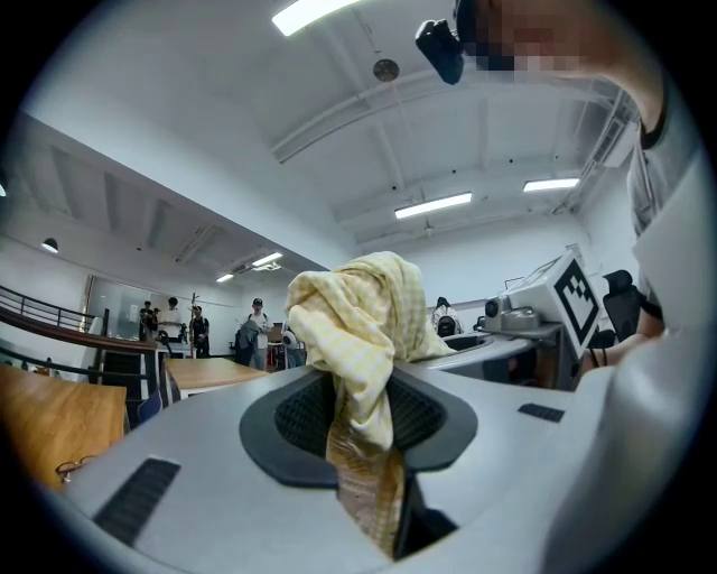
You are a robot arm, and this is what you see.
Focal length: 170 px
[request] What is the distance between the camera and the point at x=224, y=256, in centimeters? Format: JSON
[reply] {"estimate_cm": 402.8}
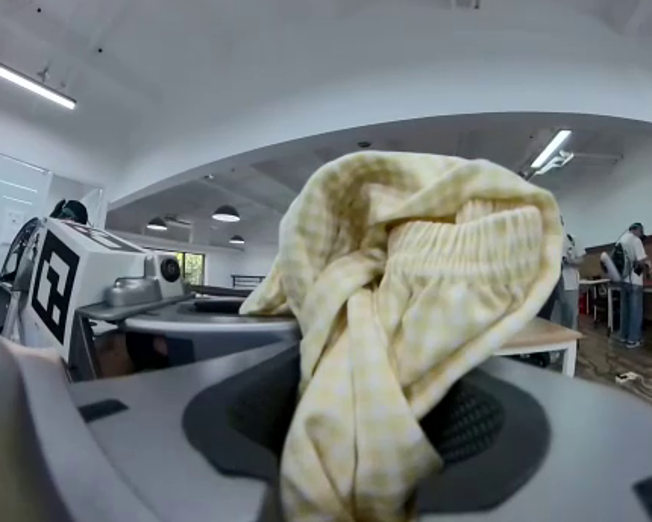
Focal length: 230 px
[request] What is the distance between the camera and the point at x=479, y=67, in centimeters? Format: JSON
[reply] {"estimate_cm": 93.4}
